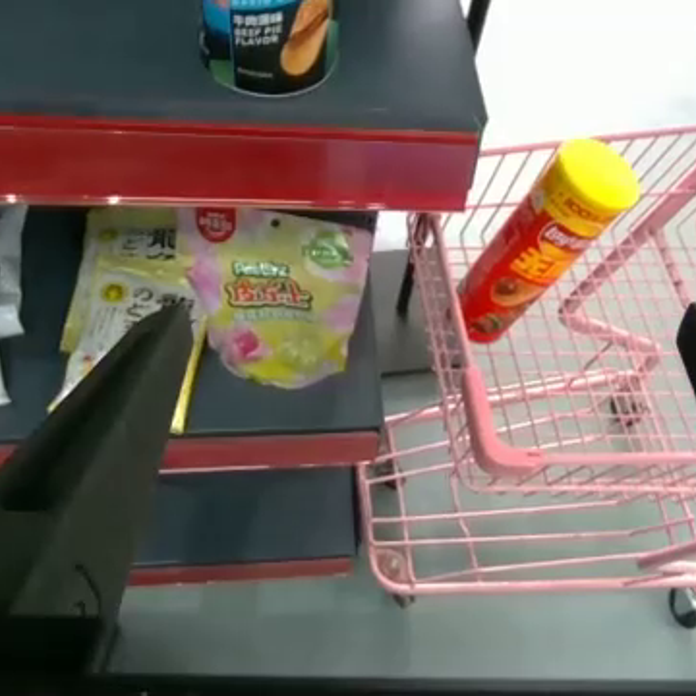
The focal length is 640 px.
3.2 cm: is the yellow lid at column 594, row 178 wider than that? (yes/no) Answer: yes
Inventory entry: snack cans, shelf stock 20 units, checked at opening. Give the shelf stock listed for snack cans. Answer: 20 units
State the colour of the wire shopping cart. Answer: The shopping cart is pink.
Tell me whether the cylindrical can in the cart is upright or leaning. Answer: The can is leaning at an angle.
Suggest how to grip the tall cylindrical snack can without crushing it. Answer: Gently, around its middle
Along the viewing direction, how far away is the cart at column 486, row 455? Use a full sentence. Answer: From the viewpoint of this photo, the cart at column 486, row 455 is 45.2 cm away.
